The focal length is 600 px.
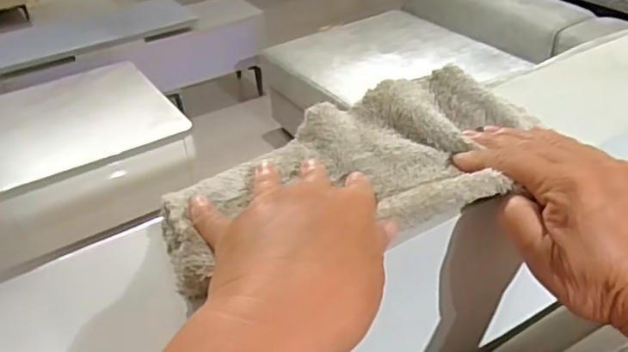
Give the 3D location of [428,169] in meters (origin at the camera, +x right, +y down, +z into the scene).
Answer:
(0.070, -0.004, 0.364)

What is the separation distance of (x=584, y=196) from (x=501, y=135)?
8.5 cm

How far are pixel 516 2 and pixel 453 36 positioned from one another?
0.279 metres

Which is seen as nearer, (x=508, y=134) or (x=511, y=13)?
(x=508, y=134)

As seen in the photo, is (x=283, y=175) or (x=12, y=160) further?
(x=12, y=160)

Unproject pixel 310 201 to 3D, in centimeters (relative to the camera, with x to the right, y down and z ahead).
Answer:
(-0.1, 1.2, 27.3)

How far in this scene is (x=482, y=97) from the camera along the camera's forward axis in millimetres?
404

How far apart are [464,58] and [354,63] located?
42.6 cm

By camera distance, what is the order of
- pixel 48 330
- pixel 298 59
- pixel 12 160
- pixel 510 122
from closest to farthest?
1. pixel 48 330
2. pixel 510 122
3. pixel 12 160
4. pixel 298 59

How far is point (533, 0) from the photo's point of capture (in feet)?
8.000

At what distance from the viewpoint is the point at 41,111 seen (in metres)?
2.023

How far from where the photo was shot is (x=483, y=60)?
2281 mm

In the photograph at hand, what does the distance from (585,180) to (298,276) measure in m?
0.165

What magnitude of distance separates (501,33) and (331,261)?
2.444 metres

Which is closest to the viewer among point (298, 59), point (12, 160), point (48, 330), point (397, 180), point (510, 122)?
point (48, 330)

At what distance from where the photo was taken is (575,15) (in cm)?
232.2

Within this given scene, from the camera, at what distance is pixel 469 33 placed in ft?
8.285

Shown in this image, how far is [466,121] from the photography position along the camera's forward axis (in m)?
0.405

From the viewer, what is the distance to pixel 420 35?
255.4 centimetres

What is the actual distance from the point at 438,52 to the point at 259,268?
2.239 metres

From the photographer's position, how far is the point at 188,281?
0.292 metres

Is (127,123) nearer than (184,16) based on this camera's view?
Yes

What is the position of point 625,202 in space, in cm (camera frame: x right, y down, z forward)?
(16.0, 1.3, 30.7)
